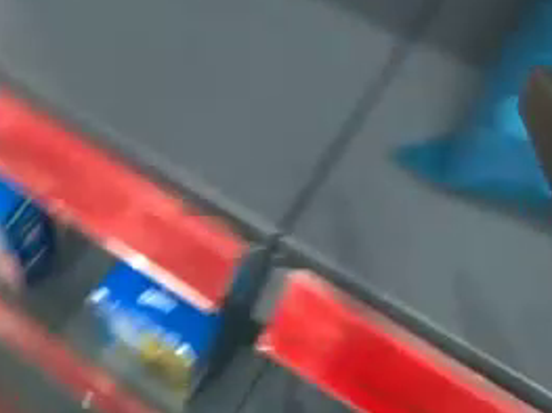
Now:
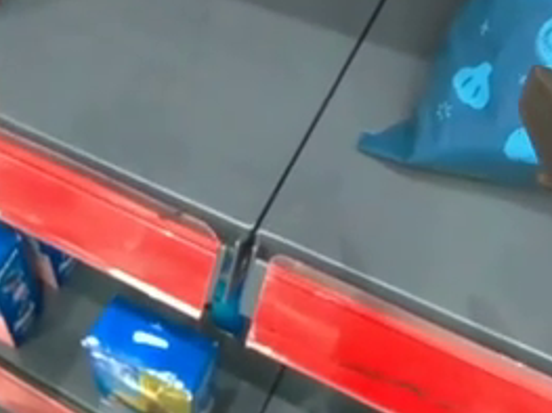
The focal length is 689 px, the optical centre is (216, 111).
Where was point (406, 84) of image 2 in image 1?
[453, 94]
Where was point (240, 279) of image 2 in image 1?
[258, 285]
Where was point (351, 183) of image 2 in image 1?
[382, 195]
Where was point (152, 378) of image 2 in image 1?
[153, 340]
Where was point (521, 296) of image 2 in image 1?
[545, 337]
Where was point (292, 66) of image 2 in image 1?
[333, 60]
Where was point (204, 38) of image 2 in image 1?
[244, 21]
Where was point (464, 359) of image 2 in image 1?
[478, 396]
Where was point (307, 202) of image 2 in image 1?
[334, 211]
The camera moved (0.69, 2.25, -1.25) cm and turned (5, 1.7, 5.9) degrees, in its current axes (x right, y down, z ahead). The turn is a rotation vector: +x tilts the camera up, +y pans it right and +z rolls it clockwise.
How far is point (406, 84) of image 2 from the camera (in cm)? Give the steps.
Same point in image 1: (453, 94)
Lens distortion: small
Corrected for the turn = (453, 94) rotated by (-5, -1.7, -5.9) degrees = (431, 131)
Shift in y = 131 - 84 = 47 px
Pixels from centre = 131 - 111 = 20 px
Depth = (focal length * move down - pixels from centre * move ahead) / shift = (689 * 2.25 - 20 * (-1.25)) / 47 = (1550.25 - (-25)) / 47 = 1575.25 / 47 = 33.5 cm
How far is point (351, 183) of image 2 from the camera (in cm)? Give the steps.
Same point in image 1: (382, 195)
Lens distortion: small
Corrected for the turn = (382, 195) rotated by (-5, -1.7, -5.9) degrees = (374, 239)
Shift in y = 239 - 183 = 56 px
Pixels from centre = 239 - 111 = 128 px
Depth = (focal length * move down - pixels from centre * move ahead) / shift = (689 * 2.25 - 128 * (-1.25)) / 56 = (1550.25 - (-160)) / 56 = 1710.25 / 56 = 30.5 cm
